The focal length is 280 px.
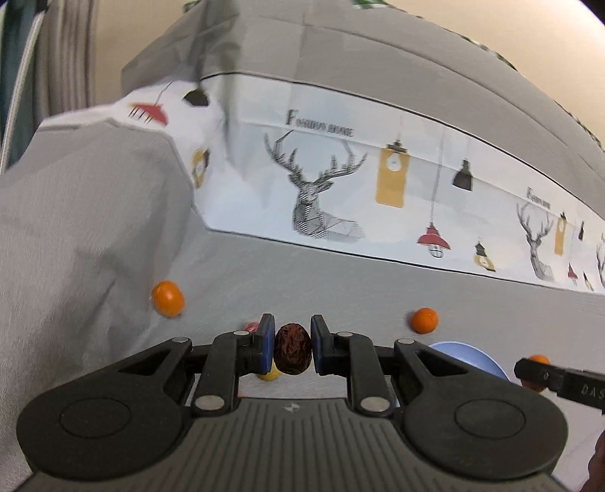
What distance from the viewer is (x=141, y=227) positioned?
24.9cm

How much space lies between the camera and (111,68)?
56.2 cm

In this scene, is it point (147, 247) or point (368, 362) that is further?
point (147, 247)

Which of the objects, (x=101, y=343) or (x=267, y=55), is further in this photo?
(x=267, y=55)

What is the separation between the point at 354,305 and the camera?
1.209 ft

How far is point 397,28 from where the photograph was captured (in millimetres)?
395

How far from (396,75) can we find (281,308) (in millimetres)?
474

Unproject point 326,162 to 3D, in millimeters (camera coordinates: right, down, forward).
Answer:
(60, -168, 499)

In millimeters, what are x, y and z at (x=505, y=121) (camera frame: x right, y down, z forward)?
(493, -309, 462)

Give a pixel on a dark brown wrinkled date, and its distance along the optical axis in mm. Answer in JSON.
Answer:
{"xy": [293, 353], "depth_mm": 127}

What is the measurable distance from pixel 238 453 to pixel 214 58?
0.574 meters

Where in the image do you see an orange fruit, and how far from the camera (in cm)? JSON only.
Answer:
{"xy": [167, 298], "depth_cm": 28.4}

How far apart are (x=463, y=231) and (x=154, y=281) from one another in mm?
573

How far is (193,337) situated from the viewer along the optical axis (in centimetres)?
28.5

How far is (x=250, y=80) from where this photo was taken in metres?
0.428

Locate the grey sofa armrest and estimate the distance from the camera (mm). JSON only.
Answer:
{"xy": [75, 227], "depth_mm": 170}

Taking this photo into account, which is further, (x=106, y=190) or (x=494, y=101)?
(x=494, y=101)

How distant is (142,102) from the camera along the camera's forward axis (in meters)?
0.328

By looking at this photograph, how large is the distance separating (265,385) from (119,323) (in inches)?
6.17

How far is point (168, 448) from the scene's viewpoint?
42mm
